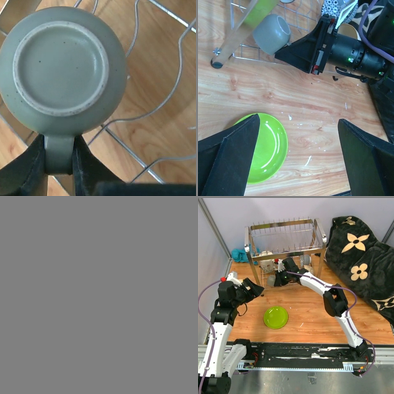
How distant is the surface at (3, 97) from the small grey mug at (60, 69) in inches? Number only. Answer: 1.1
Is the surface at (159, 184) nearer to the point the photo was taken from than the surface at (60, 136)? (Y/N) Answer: Y.
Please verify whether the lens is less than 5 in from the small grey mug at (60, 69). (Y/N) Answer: Y.
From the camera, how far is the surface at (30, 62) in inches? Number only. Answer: 3.9
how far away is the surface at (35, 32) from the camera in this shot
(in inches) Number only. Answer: 3.9
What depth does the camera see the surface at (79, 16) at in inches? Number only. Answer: 4.2
